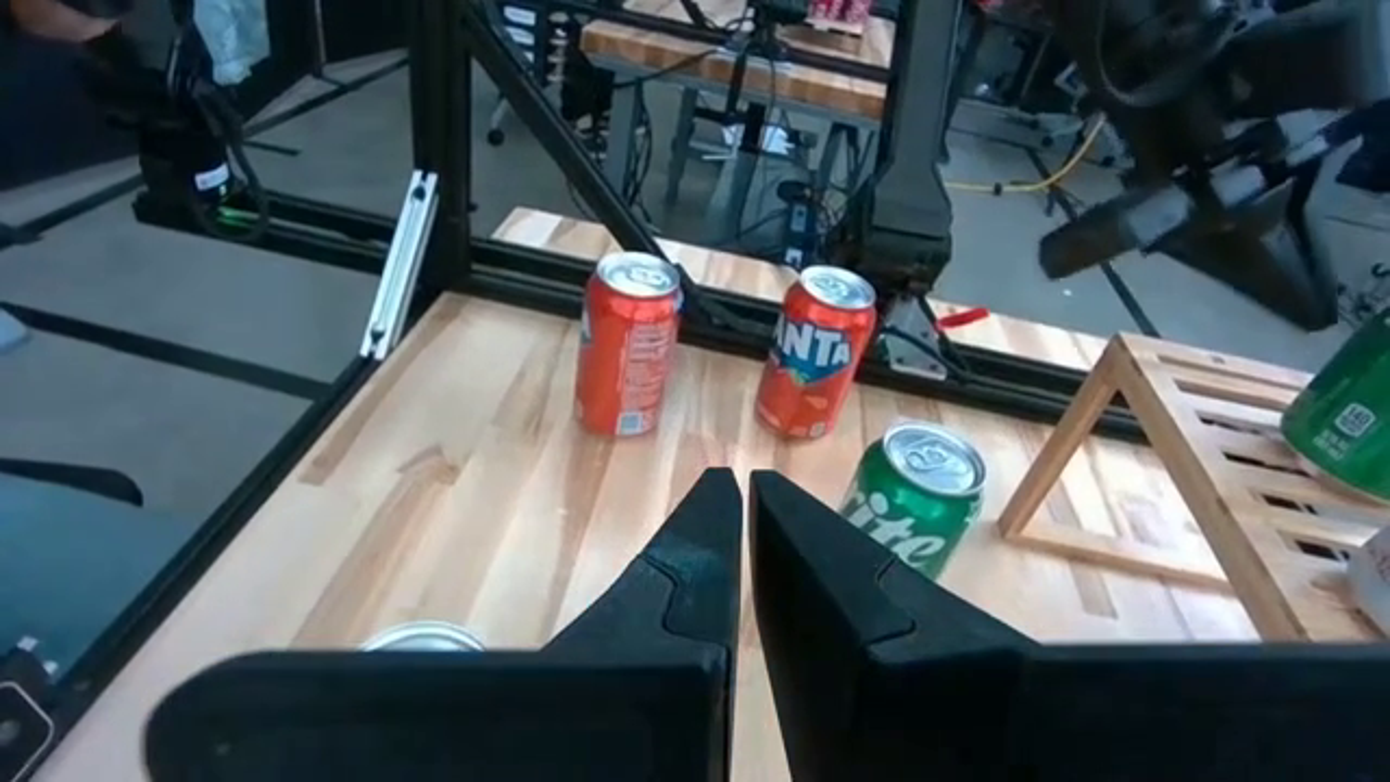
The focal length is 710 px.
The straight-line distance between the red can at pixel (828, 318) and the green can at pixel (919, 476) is 15.7 cm.
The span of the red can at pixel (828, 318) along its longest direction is 12.7 cm.
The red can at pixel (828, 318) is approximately 6.1 cm in width.
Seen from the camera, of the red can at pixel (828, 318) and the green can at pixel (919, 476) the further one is the red can.
